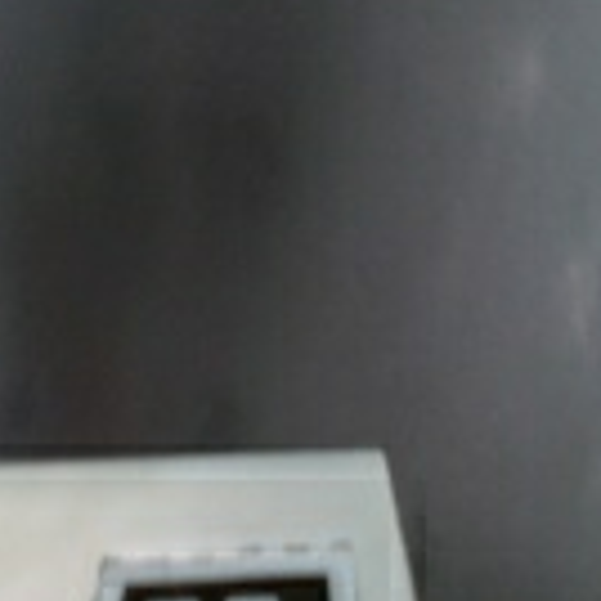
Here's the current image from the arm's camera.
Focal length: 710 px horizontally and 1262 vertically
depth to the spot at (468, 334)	15 cm
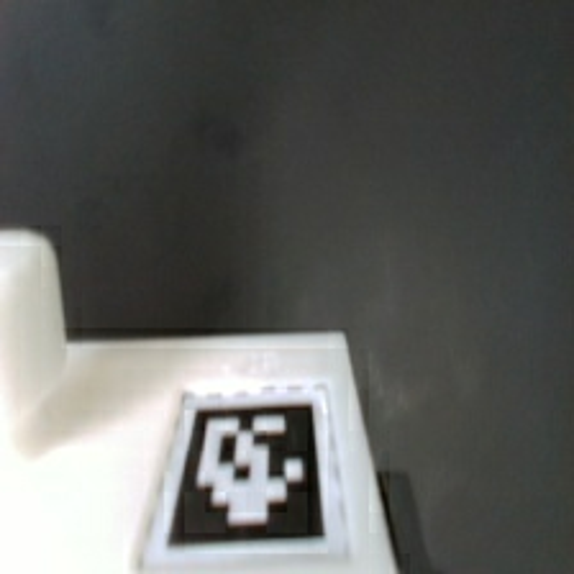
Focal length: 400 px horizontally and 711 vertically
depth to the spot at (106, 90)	12 cm
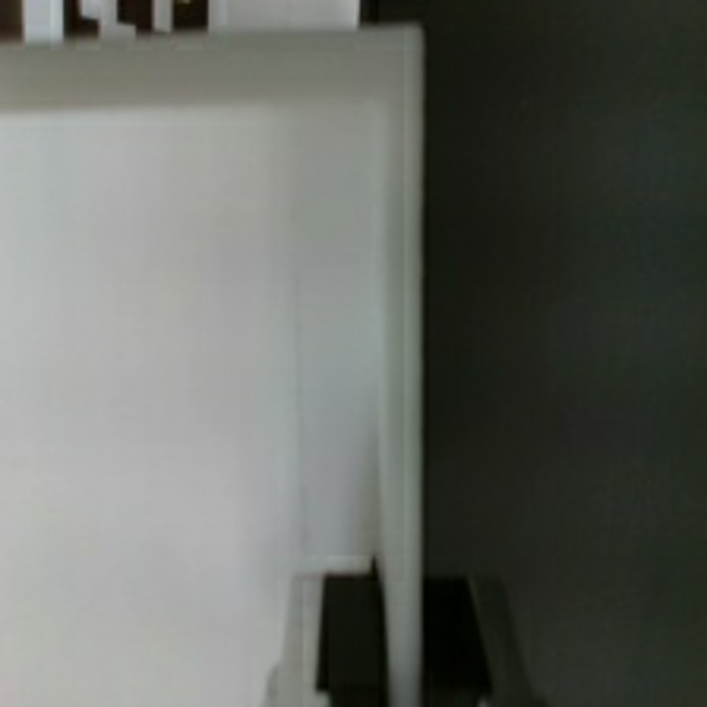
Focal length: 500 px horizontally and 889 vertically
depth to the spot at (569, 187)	18 cm
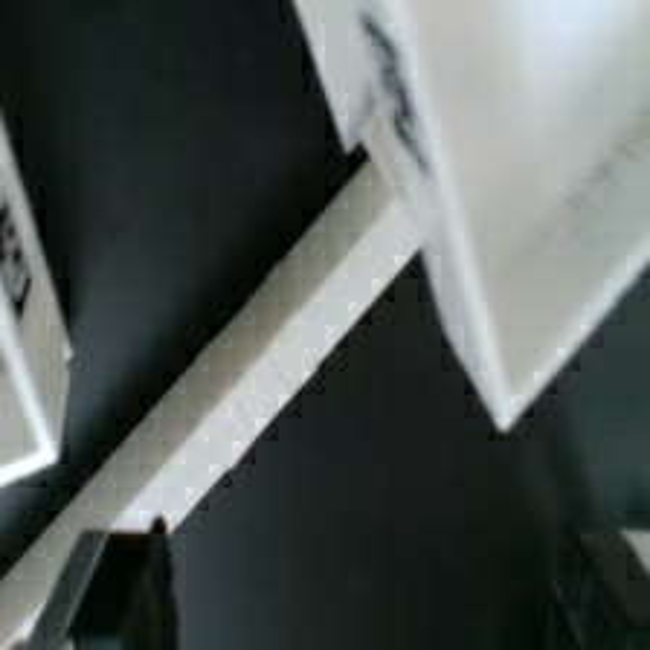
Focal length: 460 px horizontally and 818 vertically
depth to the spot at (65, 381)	21 cm
